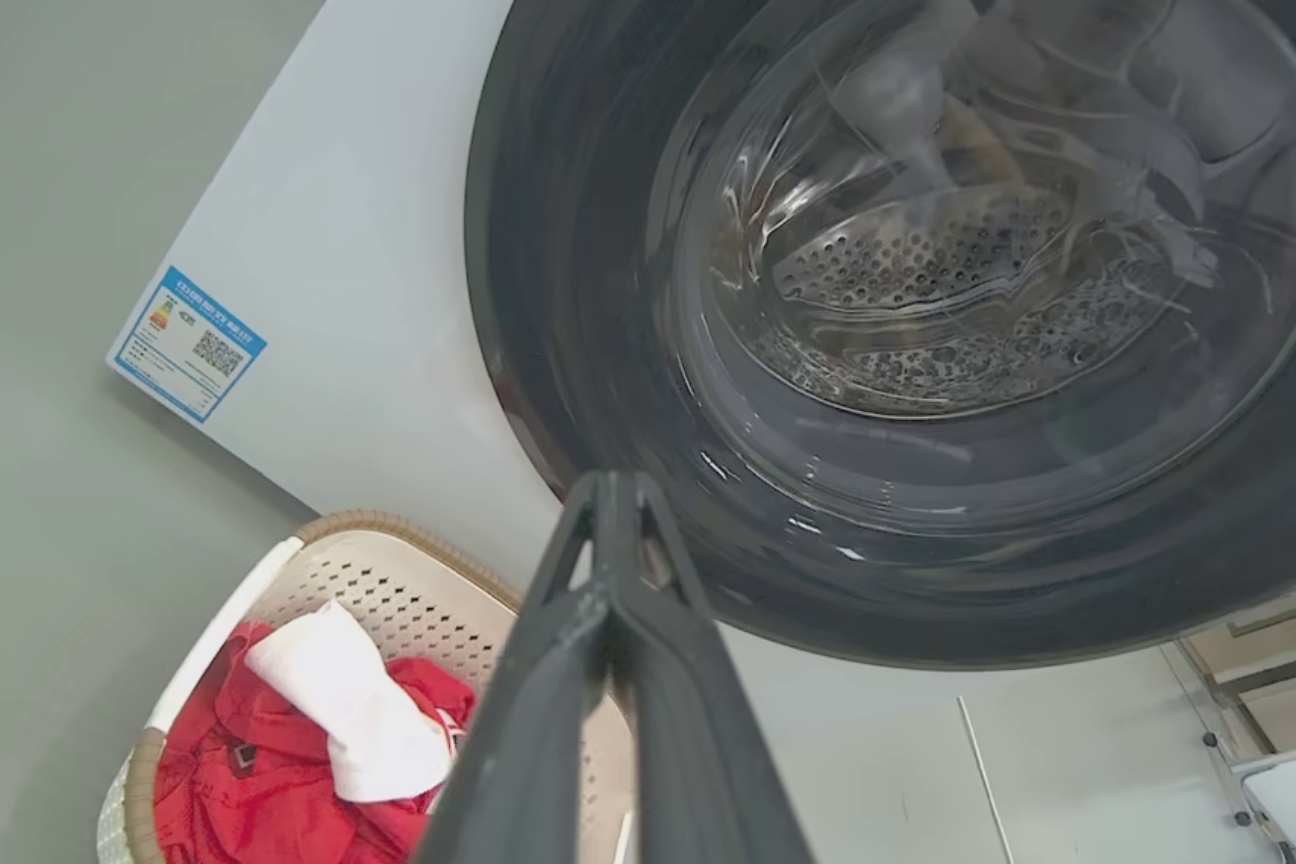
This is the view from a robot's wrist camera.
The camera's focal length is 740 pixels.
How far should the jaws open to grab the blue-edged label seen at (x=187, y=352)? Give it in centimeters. 7.6 centimeters
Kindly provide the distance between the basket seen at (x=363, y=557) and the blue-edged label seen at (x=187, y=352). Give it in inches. 7.9 inches
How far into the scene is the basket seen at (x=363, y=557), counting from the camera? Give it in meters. 0.461 meters
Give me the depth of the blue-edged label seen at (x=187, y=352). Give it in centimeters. 50.8 centimeters
